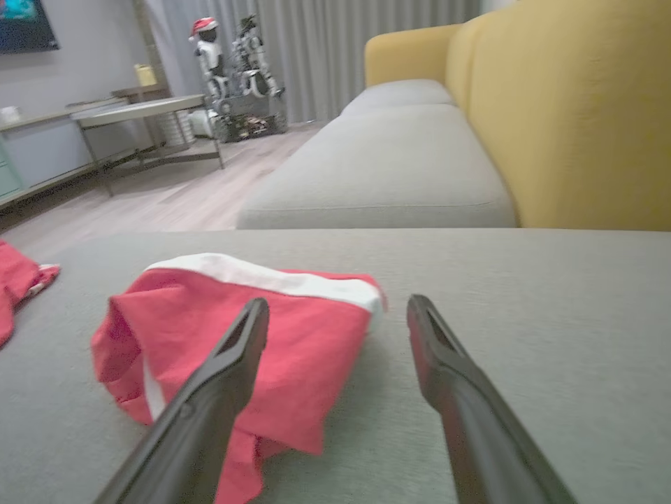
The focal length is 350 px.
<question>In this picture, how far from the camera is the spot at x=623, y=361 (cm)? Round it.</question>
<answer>Around 23 centimeters.</answer>
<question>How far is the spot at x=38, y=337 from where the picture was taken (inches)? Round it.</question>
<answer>Around 13 inches.</answer>
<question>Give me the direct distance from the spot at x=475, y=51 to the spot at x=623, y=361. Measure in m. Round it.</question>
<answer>Around 1.50 meters.</answer>
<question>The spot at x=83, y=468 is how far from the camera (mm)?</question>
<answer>Around 213 millimeters.</answer>
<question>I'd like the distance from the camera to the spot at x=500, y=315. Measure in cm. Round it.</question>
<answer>Around 28 centimeters.</answer>
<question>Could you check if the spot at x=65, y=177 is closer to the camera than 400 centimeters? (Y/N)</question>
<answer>Y.</answer>
